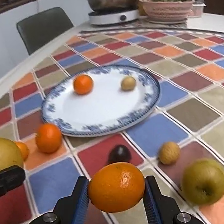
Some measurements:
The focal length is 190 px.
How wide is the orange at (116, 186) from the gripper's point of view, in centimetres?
about 3.2 cm

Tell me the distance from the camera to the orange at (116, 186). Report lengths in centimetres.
about 10.1 cm

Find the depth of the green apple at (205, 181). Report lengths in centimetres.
about 15.8 cm

